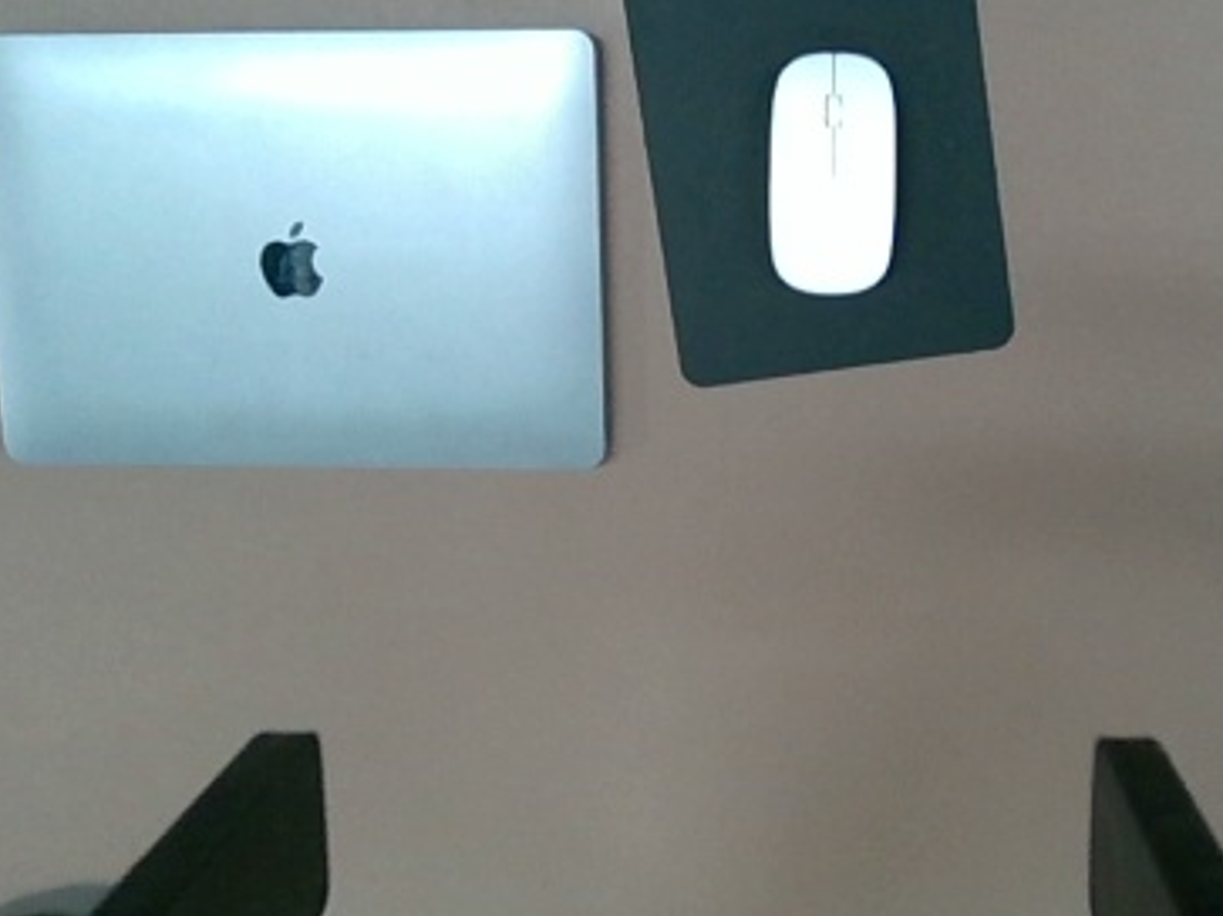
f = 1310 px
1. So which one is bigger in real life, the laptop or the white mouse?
the laptop
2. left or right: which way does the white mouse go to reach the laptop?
left
